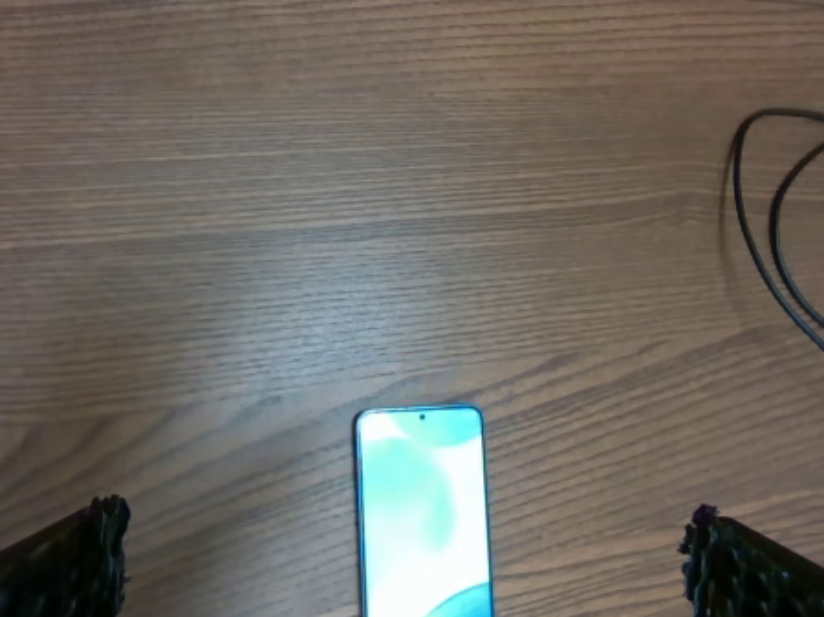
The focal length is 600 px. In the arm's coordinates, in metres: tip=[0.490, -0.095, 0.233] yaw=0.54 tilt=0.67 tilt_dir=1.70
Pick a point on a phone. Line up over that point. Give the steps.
Phone: at (429, 603)
Where the gripper would land: (272, 453)
Gap right in the image ≈ 0.087 m
Gap up in the image ≈ -0.082 m
Image right, in the arm's axes = (cos(yaw), sin(yaw)) = (cos(0.54), sin(0.54)) = (0.858, 0.514)
Image up, in the arm's axes = (-sin(yaw), cos(yaw)) = (-0.514, 0.858)
Move = gap right × image right + gap up × image up = 0.087 × (0.858, 0.514) + (-0.082) × (-0.514, 0.858) = (0.117, -0.026) m
New position = tip + move = (0.490, -0.095) + (0.117, -0.026) = (0.607, -0.121) m
Length of the move = √(0.117² + (-0.026)²) = 0.120 m
Lined up before the move (within 0.02 m)? 0.120 ≥ 0.02, so no
